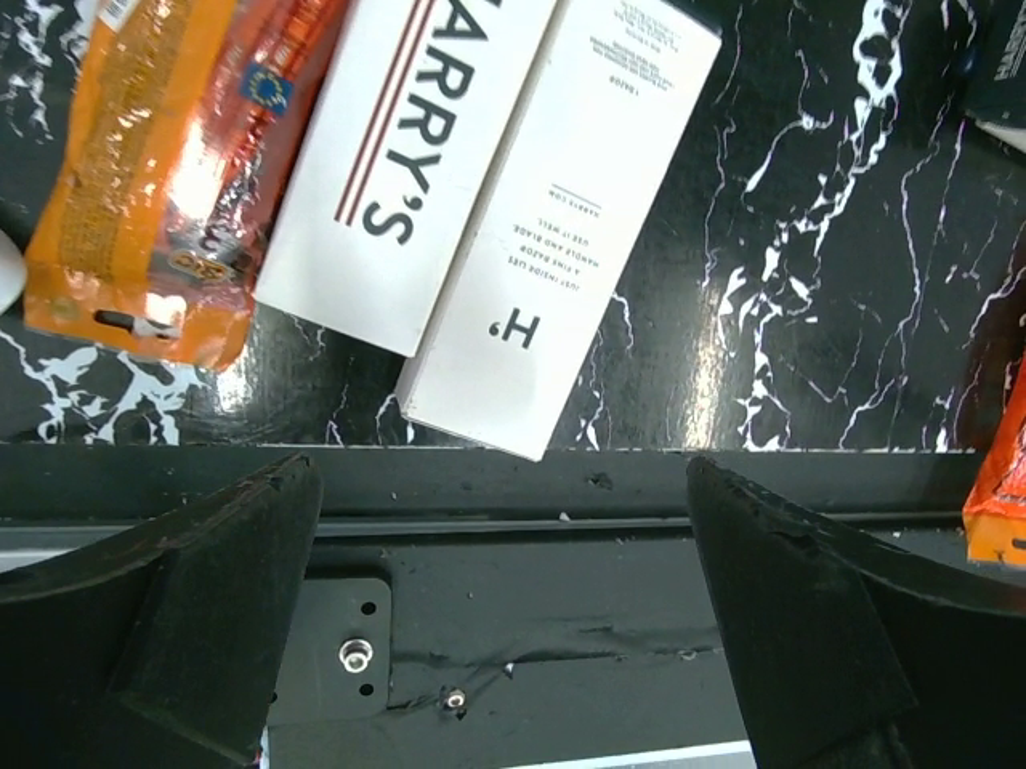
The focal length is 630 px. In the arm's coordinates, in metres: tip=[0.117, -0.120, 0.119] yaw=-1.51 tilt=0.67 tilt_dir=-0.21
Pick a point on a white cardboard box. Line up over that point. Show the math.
White cardboard box: pixel (425, 79)
Spot straight below the gripper: (462, 395)
Gap right in the picture: about -0.013 m
Gap up in the picture: about 0.104 m
Picture right, in the arm's axes = (cos(yaw), sin(yaw)) = (cos(-1.51), sin(-1.51)) = (0.061, -0.998)
Picture up, in the arm's axes = (-sin(yaw), cos(yaw)) = (0.998, 0.061)
Move = gap right * picture right + gap up * picture up = -0.013 * (0.061, -0.998) + 0.104 * (0.998, 0.061) = (0.103, 0.019) m
Goal = tip + move = (0.117, -0.120) + (0.103, 0.019) = (0.220, -0.101) m
Length of the move = sqrt(0.103^2 + 0.019^2) = 0.105 m
Lined up before moving (within 0.02 m)? 0.105 >= 0.02, so no
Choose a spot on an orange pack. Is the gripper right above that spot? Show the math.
Orange pack: pixel (197, 88)
Spot straight below the gripper: (462, 395)
Gap right in the picture: about -0.081 m
Gap up in the picture: about 0.099 m
Picture right, in the arm's axes = (cos(yaw), sin(yaw)) = (cos(-1.51), sin(-1.51)) = (0.061, -0.998)
Picture up, in the arm's axes = (-sin(yaw), cos(yaw)) = (0.998, 0.061)
Move = gap right * picture right + gap up * picture up = -0.081 * (0.061, -0.998) + 0.099 * (0.998, 0.061) = (0.094, 0.087) m
Goal = tip + move = (0.117, -0.120) + (0.094, 0.087) = (0.211, -0.033) m
Length of the move = sqrt(0.094^2 + 0.087^2) = 0.128 m
Lined up (within 0.02 m)? 0.128 >= 0.02, so no
